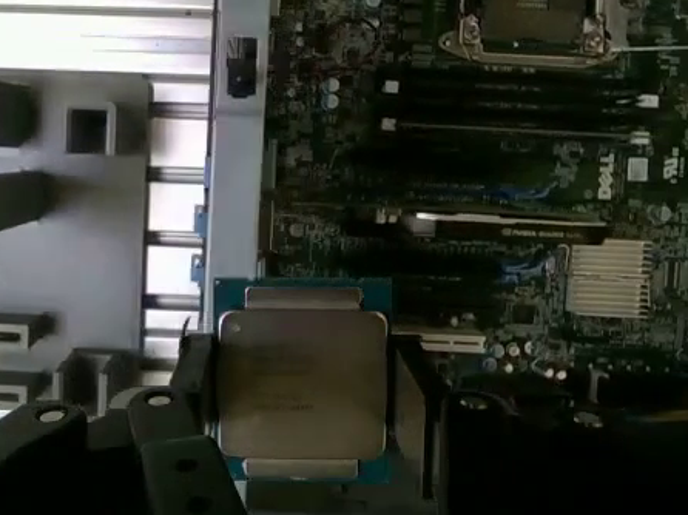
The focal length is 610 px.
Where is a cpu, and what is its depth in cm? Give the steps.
Location: (300, 386)
Edge pixels: (301, 480), (306, 309)
Size in the image = sqrt((306 - 301)**2 + (480 - 309)**2) = 171 px
Physical size ~ 4.5 cm
Depth = focal length * physical size / size in the image = 610 * 4.5 / 171 = 16.1 cm
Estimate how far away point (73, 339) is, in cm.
37.5
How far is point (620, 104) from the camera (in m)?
0.344
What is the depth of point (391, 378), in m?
0.156
